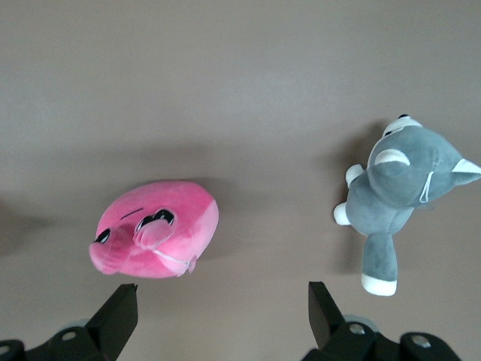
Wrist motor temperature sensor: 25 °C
1. In the approach direction, what's the distance between the fingertips and the bright pink toy seen at (154, 240), in mm? No need to be exact. Format: JSON
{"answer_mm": 169}
2. alignment move for the husky seen at (402, 195), in mm? No need to be exact. Format: JSON Positive means right and down.
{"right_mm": 231, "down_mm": -13}
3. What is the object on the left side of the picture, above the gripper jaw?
It is a pink plush toy with a face.
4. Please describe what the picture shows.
The picture shows a pink plush toy and a grey and white plush animal lying on a plain, light-coloured surface, with the dark jaws of a gripper visible at the bottom edge.
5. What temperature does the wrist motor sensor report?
The wrist motor sensor reports 25 °C.
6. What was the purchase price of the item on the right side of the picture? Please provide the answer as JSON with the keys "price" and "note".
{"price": null, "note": "The price cannot be determined from the photo."}
7. How far sideways must you move the gripper to be aligned with the bright pink toy seen at (154, 240), in mm? No need to be exact. Format: JSON Use signs: + is right.
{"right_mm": -89}
